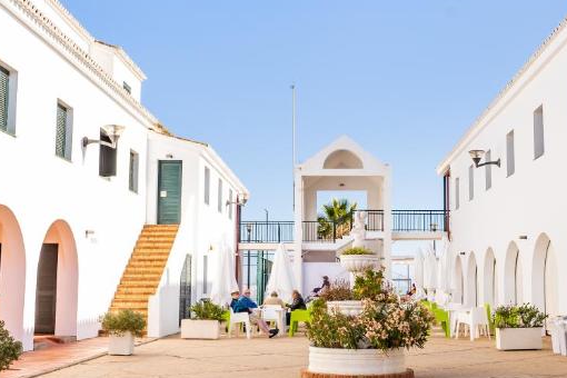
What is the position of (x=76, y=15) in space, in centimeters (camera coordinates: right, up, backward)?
(-549, 462, -2186)

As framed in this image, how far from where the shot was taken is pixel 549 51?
15.1 meters

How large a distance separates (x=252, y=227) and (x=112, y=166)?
16.3 meters

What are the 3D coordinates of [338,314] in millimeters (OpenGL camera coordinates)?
(700, -1581, -10172)

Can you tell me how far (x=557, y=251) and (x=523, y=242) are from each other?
2.70 meters

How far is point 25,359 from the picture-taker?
12664 mm

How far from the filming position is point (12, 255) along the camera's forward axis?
13830 mm

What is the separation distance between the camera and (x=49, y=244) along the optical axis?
1769 cm

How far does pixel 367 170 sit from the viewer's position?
2703cm

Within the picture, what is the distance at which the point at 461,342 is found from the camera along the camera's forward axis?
16.5 meters

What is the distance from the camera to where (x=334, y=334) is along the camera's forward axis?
10096mm

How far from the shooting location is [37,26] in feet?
46.9

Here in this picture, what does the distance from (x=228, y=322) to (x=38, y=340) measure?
16.3 ft

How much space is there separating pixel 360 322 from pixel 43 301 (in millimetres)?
9801

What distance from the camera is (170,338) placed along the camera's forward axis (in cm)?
1850

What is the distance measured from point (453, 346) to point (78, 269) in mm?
7637

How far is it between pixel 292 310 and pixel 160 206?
17.6 ft

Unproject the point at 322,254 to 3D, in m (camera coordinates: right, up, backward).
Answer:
(1.47, -2.40, -29.75)
